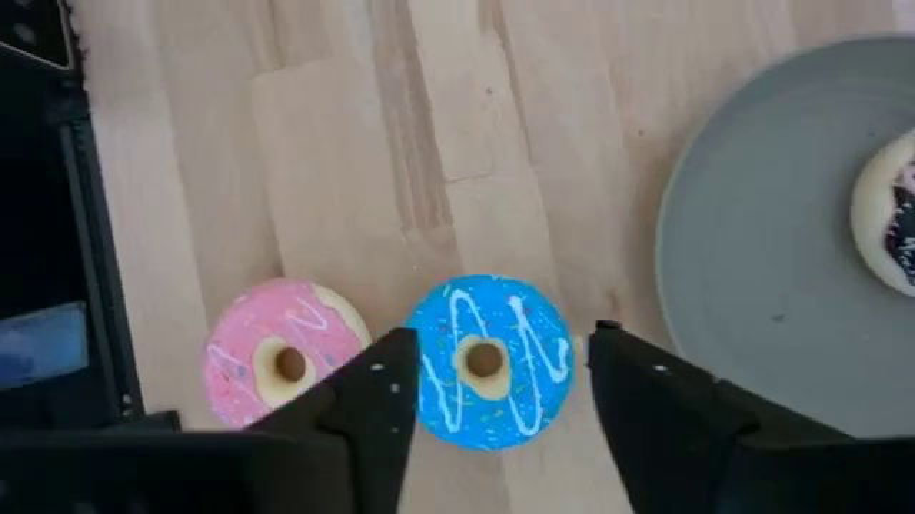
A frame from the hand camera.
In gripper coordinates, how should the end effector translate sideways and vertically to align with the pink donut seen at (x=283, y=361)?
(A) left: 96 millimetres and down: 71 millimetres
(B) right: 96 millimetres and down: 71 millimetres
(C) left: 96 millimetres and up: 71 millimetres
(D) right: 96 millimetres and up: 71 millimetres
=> (A) left: 96 millimetres and down: 71 millimetres
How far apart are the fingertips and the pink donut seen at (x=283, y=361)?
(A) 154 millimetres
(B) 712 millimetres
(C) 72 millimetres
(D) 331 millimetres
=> (A) 154 millimetres
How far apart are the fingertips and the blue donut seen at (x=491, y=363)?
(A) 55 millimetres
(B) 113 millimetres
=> (B) 113 millimetres
